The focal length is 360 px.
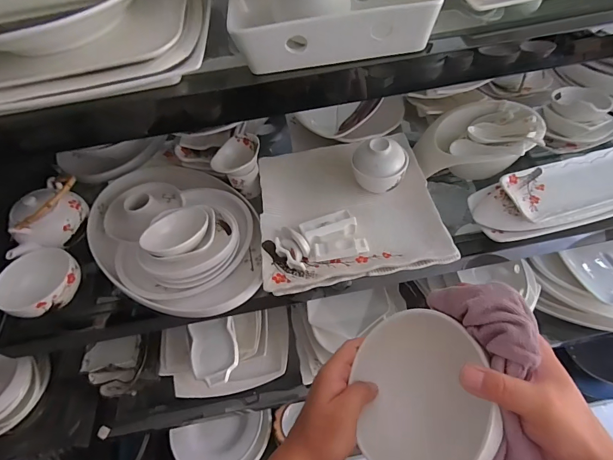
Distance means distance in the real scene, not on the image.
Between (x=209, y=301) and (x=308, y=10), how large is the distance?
496mm

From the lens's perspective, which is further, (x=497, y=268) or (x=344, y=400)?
(x=497, y=268)

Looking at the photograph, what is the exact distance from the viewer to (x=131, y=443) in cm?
126.1

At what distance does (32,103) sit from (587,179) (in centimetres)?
87.3

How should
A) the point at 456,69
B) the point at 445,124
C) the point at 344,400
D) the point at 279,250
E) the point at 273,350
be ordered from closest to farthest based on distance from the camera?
1. the point at 344,400
2. the point at 279,250
3. the point at 445,124
4. the point at 273,350
5. the point at 456,69

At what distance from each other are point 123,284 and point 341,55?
534mm

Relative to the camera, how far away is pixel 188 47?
44.7cm

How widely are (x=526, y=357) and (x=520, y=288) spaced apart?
1.850ft

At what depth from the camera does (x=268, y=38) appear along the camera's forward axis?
417mm

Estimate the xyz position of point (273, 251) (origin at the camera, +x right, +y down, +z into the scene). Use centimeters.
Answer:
(-5.6, 3.8, 64.5)

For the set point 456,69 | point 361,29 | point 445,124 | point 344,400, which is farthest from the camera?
point 456,69

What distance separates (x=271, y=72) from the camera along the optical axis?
0.45m

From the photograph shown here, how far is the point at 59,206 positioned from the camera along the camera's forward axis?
747mm

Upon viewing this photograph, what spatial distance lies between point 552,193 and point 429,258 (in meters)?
0.28

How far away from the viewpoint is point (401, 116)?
2.771ft

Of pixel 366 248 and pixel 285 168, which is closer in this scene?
pixel 366 248

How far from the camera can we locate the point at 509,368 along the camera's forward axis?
27.3 centimetres

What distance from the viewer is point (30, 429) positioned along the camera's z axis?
134.7 centimetres

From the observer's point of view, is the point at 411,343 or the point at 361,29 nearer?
the point at 411,343

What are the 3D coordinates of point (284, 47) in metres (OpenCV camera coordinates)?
(-0.023, -0.211, 0.426)

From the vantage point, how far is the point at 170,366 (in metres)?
0.90

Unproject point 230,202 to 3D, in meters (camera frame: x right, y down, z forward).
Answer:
(-0.152, -0.056, 0.758)
